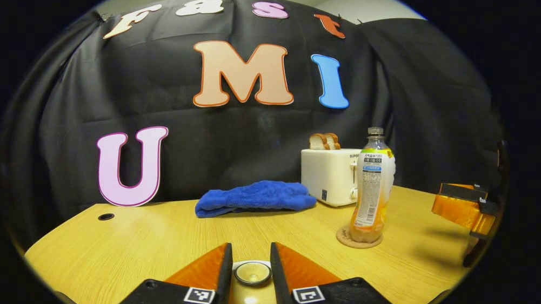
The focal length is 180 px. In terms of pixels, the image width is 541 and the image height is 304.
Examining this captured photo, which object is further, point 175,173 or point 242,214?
point 175,173

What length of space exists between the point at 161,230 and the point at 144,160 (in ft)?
0.994

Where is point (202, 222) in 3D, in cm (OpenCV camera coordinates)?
(-15.0, 17.9, 33.6)

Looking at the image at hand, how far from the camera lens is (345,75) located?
75.3 centimetres

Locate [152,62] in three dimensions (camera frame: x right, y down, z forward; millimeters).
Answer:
(-420, -402, 451)

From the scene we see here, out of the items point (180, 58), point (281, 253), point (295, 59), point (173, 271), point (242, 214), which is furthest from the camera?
point (295, 59)

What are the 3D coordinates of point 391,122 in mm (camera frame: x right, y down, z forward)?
(600, -179, 697)

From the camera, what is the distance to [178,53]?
0.482 m

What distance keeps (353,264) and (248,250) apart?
0.166 metres

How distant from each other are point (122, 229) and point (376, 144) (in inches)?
20.56

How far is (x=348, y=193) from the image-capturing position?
403mm

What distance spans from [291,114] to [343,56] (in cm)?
54.8

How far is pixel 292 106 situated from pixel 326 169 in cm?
32.9

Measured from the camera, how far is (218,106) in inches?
21.48

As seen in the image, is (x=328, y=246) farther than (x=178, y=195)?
No

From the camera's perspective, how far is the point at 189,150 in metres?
0.527

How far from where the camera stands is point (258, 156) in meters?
0.605

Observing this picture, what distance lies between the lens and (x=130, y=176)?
44.3cm

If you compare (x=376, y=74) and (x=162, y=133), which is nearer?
(x=162, y=133)

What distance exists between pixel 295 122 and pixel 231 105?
0.811ft

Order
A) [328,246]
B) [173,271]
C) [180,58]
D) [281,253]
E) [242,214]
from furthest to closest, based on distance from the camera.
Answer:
[180,58] > [242,214] > [328,246] > [173,271] > [281,253]

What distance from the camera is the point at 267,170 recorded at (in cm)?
61.3

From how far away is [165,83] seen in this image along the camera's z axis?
48.0 centimetres
